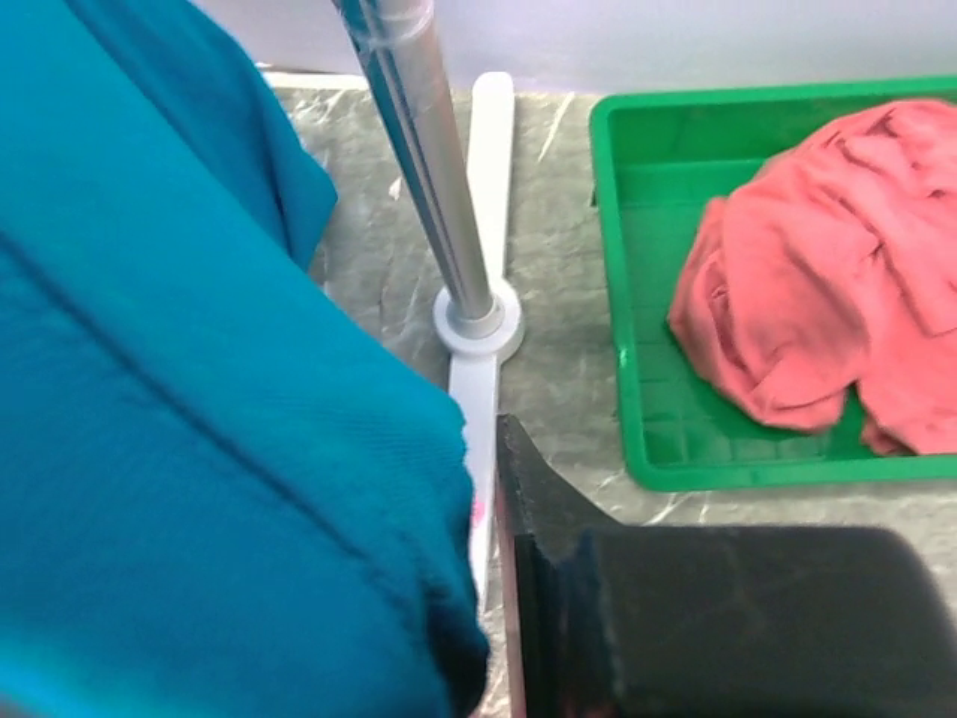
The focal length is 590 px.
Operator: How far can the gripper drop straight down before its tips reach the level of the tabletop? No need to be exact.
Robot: 23 cm.
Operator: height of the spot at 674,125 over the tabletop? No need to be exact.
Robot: 4 cm.
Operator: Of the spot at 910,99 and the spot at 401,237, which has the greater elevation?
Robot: The spot at 910,99.
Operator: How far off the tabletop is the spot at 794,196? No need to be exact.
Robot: 4 cm.
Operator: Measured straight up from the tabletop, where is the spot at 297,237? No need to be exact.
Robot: 7 cm.
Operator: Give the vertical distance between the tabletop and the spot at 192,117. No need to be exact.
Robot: 17 cm.
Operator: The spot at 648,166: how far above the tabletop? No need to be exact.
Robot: 0 cm.
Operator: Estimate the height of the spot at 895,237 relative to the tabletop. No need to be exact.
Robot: 4 cm.
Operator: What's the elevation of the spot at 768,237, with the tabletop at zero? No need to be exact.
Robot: 4 cm.
